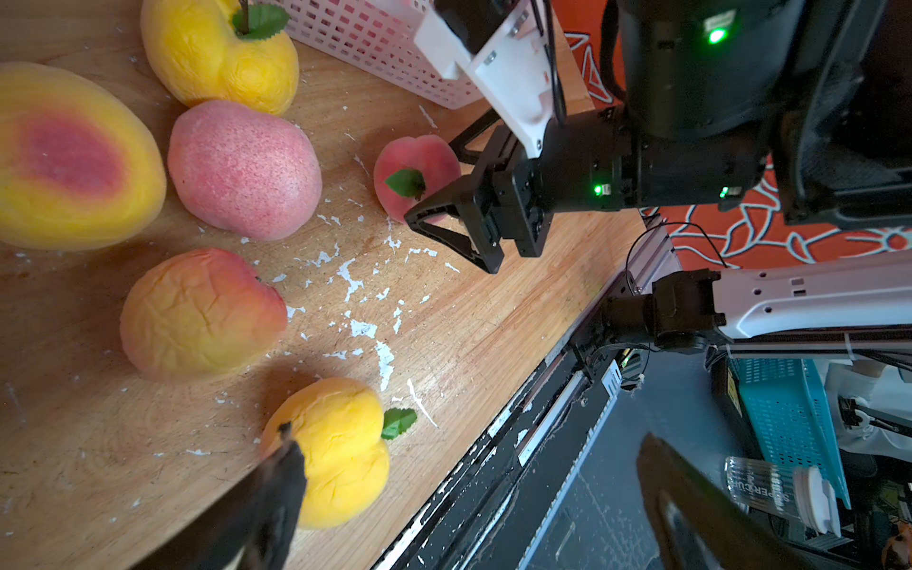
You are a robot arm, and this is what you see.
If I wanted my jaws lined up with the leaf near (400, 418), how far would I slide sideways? Left 1.6 in
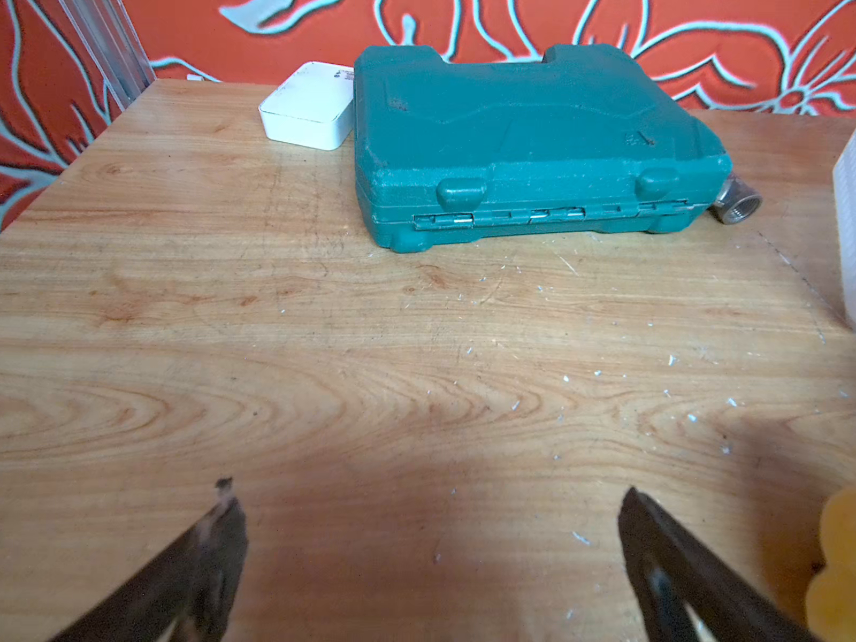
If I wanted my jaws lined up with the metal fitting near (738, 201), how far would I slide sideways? Right 8.9 in
